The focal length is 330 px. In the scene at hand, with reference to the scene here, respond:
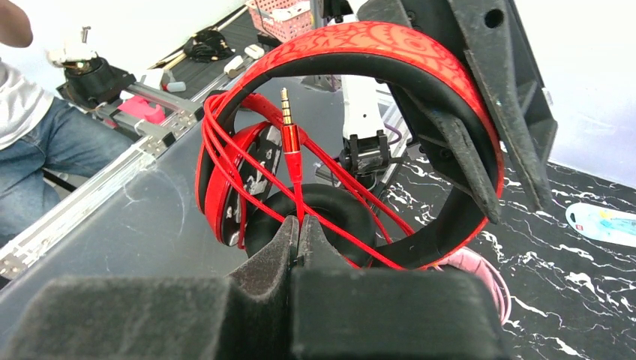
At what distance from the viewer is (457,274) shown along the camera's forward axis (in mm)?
34

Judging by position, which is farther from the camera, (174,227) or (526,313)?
(174,227)

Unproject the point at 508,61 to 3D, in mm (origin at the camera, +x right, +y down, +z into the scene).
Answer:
(77, -49, 130)

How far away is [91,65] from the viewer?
847 mm

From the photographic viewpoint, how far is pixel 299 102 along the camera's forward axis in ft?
2.85

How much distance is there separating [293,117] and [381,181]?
0.971ft

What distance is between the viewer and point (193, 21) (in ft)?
8.31

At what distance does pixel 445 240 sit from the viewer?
186 millimetres

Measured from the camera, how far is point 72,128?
35.94 inches

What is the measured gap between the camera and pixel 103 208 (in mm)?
689

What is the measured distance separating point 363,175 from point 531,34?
414 mm

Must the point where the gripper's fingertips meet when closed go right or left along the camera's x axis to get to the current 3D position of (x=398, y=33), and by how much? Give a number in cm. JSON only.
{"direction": "right", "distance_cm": 4.2}

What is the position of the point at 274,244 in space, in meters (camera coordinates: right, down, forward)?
(-0.014, 0.020, 0.103)

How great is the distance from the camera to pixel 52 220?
660 mm

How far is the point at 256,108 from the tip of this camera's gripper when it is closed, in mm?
80

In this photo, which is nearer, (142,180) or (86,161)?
(142,180)

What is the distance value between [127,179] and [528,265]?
0.83 metres

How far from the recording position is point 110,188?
72.0 centimetres

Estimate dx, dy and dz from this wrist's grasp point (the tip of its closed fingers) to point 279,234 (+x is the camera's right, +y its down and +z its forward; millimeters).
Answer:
(-6, 0, -34)

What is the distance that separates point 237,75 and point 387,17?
88.2cm

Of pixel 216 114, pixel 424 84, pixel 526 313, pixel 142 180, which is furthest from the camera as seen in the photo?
pixel 142 180

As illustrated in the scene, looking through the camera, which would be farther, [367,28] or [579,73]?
[579,73]

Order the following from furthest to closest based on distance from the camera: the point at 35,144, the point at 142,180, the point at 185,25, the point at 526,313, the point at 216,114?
the point at 185,25, the point at 35,144, the point at 142,180, the point at 526,313, the point at 216,114

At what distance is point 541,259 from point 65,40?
47.21 inches

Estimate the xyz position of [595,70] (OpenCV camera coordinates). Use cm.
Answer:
(50.8, -20.8, 59.1)

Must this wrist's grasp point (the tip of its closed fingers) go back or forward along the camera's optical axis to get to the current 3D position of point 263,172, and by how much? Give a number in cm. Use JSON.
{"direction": "forward", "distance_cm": 2.5}

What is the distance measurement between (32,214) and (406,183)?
0.88m
